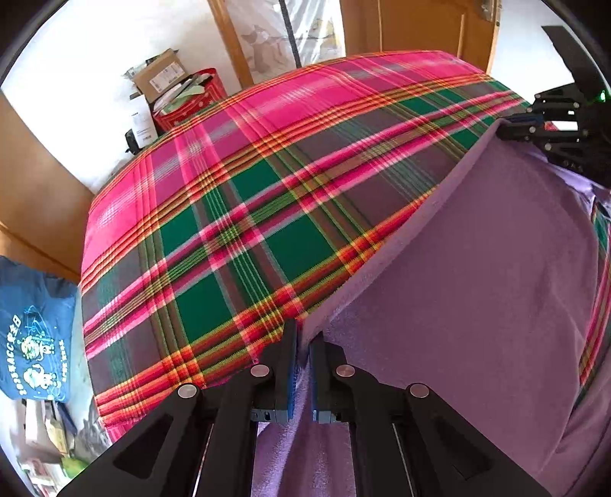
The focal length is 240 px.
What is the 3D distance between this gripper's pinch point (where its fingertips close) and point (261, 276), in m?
0.040

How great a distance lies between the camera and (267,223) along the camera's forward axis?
0.160m

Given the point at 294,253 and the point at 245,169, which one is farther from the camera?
the point at 245,169

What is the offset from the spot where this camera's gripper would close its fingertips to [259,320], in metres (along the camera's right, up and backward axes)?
(-0.027, 0.001, -0.004)

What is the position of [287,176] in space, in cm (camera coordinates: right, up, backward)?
(-1.4, 6.8, -17.5)

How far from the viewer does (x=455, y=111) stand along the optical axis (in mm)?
189

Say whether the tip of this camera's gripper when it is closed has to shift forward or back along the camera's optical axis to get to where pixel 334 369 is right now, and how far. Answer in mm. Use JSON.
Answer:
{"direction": "back", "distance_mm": 54}

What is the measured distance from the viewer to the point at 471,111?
7.39 inches

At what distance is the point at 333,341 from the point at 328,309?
18 mm

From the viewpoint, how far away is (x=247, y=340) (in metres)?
0.130

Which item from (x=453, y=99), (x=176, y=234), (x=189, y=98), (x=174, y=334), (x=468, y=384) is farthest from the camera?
(x=189, y=98)

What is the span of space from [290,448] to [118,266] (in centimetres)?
20.8

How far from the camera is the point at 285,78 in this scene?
25.7 cm

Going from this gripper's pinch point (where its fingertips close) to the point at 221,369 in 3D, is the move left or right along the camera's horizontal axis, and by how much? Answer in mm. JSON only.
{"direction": "left", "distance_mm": 50}

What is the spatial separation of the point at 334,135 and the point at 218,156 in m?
0.112

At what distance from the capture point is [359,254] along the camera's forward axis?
14.1 centimetres

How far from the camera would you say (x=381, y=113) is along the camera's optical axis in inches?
7.66

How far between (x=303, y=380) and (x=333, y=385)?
39 mm

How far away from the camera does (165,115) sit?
615mm

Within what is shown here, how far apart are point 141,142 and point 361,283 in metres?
1.042

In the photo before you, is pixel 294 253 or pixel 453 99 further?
pixel 453 99

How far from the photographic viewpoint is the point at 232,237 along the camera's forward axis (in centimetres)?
16.0

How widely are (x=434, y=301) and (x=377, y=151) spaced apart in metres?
0.127

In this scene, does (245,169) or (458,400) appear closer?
(458,400)

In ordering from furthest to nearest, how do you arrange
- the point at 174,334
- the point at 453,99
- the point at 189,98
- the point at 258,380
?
1. the point at 189,98
2. the point at 453,99
3. the point at 174,334
4. the point at 258,380

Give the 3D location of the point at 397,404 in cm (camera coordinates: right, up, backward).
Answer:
(3.0, -4.6, -6.2)

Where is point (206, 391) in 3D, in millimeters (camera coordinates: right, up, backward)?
(-34, -45, -68)
